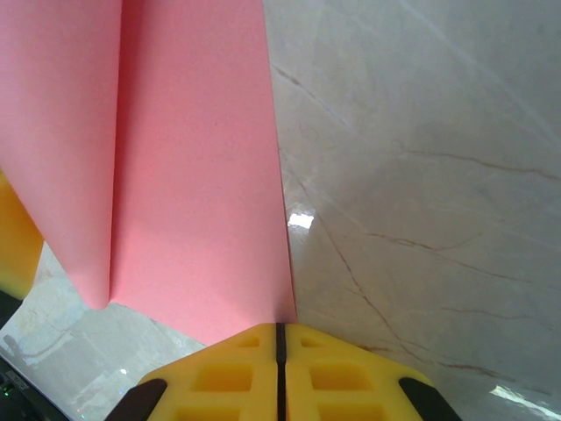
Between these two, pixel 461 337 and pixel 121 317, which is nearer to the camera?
pixel 461 337

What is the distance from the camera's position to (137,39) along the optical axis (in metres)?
0.074

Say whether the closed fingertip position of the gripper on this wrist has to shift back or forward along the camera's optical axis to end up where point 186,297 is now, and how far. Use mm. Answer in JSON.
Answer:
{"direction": "forward", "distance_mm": 20}

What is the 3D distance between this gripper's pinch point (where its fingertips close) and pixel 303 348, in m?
0.019

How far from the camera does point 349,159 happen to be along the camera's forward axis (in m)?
0.062

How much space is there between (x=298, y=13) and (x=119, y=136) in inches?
2.37

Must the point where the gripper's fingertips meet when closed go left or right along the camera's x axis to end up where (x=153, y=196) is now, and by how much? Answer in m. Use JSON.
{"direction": "left", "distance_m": 0.036}

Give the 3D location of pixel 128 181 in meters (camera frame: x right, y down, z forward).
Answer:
(-0.043, -0.009, 0.100)

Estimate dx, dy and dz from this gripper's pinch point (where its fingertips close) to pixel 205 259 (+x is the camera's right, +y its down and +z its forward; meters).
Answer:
(-0.021, -0.022, 0.004)

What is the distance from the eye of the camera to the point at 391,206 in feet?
0.200

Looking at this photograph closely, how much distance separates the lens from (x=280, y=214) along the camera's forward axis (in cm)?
7.6

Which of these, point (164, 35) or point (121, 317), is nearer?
point (164, 35)

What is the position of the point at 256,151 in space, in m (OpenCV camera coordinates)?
(-0.004, -0.013, 0.072)

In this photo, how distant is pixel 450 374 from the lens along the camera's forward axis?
0.069m

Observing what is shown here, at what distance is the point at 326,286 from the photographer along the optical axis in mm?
78

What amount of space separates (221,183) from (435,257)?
48 millimetres

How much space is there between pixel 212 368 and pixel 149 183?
5.2 centimetres

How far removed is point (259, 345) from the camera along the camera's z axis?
78 mm

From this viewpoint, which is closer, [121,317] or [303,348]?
[303,348]

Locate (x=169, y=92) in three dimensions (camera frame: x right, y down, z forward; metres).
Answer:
(-0.024, -0.027, 0.077)

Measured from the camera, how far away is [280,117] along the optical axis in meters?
0.066

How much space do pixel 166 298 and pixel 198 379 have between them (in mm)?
59

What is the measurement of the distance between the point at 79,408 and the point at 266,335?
0.309 m

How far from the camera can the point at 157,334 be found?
0.140 metres
